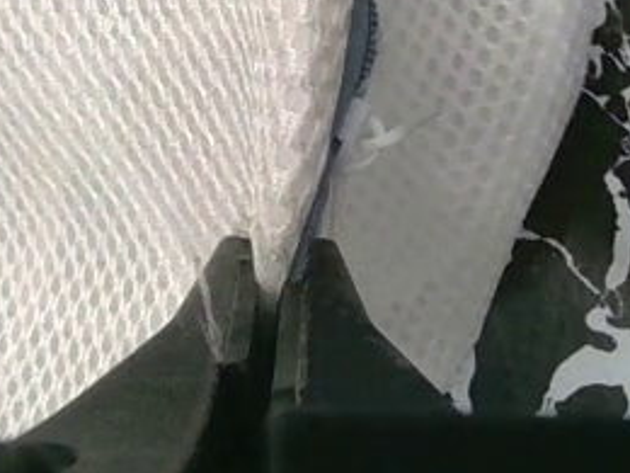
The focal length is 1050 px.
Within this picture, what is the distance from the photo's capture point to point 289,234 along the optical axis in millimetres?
132

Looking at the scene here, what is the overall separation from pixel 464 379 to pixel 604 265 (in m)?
0.045

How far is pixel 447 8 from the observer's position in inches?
6.70

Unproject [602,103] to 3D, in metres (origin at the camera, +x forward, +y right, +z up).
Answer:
(0.221, 0.061, 0.029)

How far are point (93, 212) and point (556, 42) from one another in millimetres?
85

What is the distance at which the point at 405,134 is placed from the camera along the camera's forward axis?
175 millimetres

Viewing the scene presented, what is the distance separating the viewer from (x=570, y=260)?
0.233 m

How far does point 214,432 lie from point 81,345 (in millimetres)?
111

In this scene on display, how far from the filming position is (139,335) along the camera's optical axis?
7.19 inches

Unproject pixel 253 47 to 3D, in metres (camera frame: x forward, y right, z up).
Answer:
(0.159, -0.009, 0.029)

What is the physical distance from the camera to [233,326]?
0.108 m

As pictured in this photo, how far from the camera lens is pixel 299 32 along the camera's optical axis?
12.4 cm

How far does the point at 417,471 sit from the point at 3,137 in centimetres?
16.8

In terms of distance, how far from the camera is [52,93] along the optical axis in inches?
7.11

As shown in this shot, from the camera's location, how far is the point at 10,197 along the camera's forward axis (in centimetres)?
19.2

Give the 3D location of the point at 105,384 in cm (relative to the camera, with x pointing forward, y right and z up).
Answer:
(9.2, -1.8, -1.2)

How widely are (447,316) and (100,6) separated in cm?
8.2
